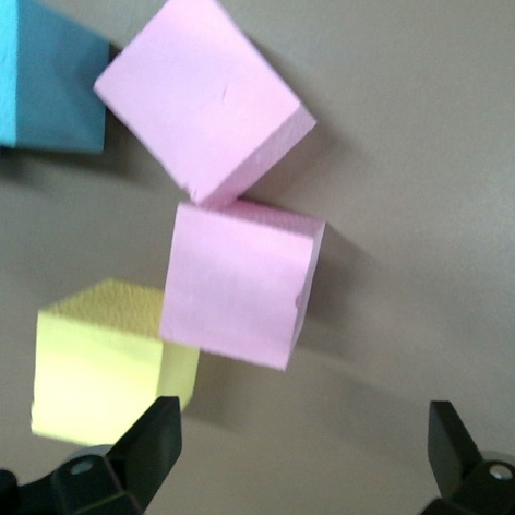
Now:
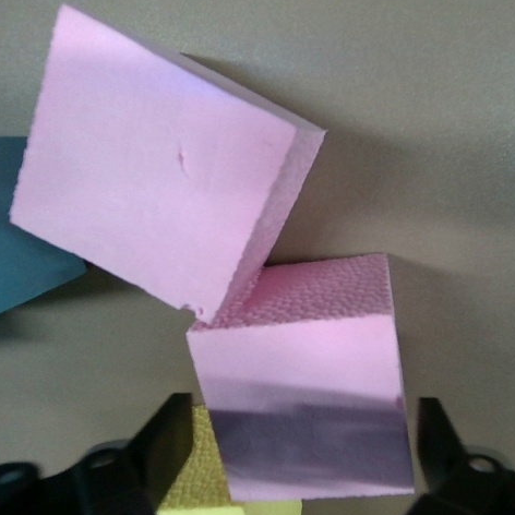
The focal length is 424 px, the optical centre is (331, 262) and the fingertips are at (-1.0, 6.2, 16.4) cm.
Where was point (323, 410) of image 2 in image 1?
[246, 290]
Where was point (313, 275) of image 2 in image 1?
[271, 212]
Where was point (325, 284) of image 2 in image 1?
[278, 217]
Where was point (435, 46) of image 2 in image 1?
[406, 98]
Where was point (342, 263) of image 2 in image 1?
[293, 214]
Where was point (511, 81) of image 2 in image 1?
[444, 140]
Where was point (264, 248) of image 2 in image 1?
[247, 179]
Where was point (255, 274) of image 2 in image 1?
[234, 196]
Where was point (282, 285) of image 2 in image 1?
[248, 209]
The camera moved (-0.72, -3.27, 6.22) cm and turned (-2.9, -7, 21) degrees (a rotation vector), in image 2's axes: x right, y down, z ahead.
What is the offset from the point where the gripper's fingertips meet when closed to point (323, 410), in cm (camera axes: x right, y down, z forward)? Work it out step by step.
Match in image 1: (246, 290)
Lens distortion: small
Corrected for the turn = (246, 290) rotated by (2.9, 7, -21) degrees = (309, 287)
Shift in y = 287 - 410 = -123 px
Pixels from centre = 287 - 262 = 25 px
Depth = (focal length * move down - pixels from centre * move ahead) / shift = (424 * (-3.27) - 25 * 6.22) / (-123) = (-1386.48 - 155.5) / (-123) = -1541.98 / (-123) = 12.5 cm
Right of the camera = (x - centre x) * depth / focal length = (323 - 331) * 12.5 / 424 = -0.2 cm
Down from the camera = (y - centre y) * depth / focal length = (410 - 262) * 12.5 / 424 = 4.4 cm
From the fingertips = (right, down, depth) - fingertips = (-0.2, 4.4, 12.5) - (-1.0, 6.2, 16.4) = (0.8, -1.8, -3.9) cm
Is that point where the fingertips would close? no
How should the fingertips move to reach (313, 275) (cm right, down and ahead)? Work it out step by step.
Match in image 1: (271, 212)
Lens distortion: small
Corrected for the turn = (271, 212) rotated by (2.9, 7, -21) degrees = (304, 207)
Shift in y = 207 - 275 = -68 px
Pixels from centre = 207 - 262 = -55 px
Depth = (focal length * move down - pixels from centre * move ahead) / shift = (424 * (-3.27) - (-55) * 6.22) / (-68) = (-1386.48 - (-342.1)) / (-68) = -1044.38 / (-68) = 15.4 cm
Right of the camera = (x - centre x) * depth / focal length = (313 - 331) * 15.4 / 424 = -0.7 cm
Down from the camera = (y - centre y) * depth / focal length = (275 - 262) * 15.4 / 424 = 0.5 cm
From the fingertips = (right, down, depth) - fingertips = (-0.7, 0.5, 15.4) - (-1.0, 6.2, 16.4) = (0.3, -5.7, -1.0) cm
Is that point where the fingertips would close? no
